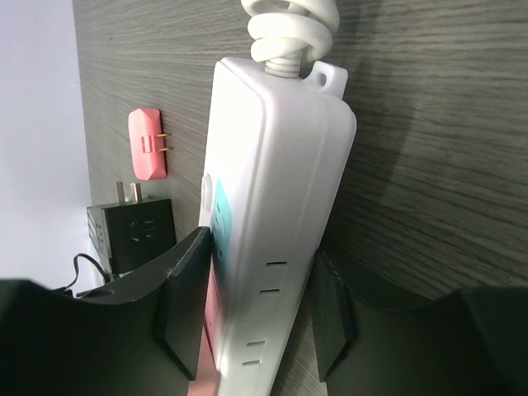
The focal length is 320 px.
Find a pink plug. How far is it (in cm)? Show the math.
Location: (147, 138)
Endpoints: (145, 108), (153, 178)
Span in the image = sqrt((153 - 145)^2 + (178 - 108)^2) = 70 px
True span: about 6.1 cm
Depth = focal length * true span / span in the image = 320 * 6.1 / 70 = 27.9 cm
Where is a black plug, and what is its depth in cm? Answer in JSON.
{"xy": [130, 233], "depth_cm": 27.8}
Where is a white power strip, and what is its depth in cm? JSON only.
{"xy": [281, 135], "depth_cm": 9.4}
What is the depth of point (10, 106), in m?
0.603
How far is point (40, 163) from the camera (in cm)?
66.6
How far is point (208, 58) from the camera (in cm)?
20.8
